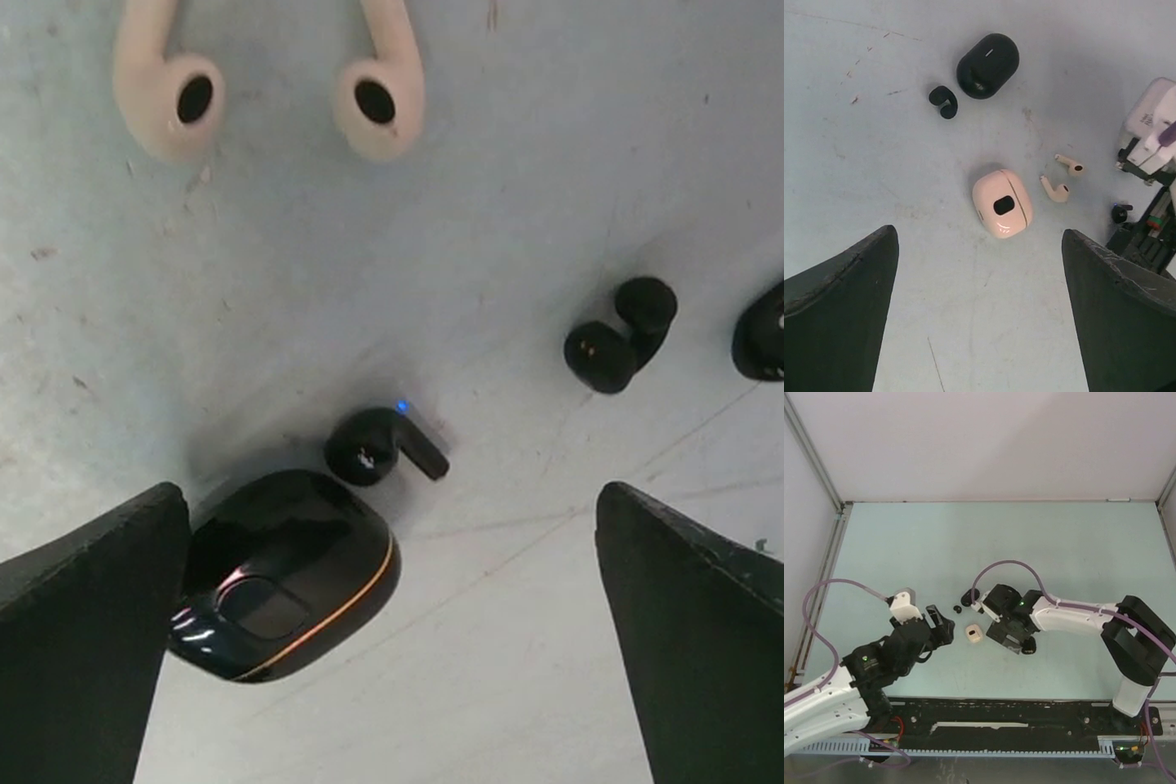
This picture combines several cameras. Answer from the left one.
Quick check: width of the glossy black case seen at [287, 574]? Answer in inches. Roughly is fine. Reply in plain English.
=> A gripper closing on the glossy black case seen at [287, 574] needs an opening of about 2 in.
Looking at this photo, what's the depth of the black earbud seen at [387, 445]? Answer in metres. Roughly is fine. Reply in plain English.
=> The black earbud seen at [387, 445] lies at roughly 0.15 m from the camera.
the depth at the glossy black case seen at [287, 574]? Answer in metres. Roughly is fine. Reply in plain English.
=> From the lens, the glossy black case seen at [287, 574] is about 0.15 m away.
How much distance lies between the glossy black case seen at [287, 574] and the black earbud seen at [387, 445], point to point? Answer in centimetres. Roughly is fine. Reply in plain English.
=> The distance separating the glossy black case seen at [287, 574] and the black earbud seen at [387, 445] is roughly 3 cm.
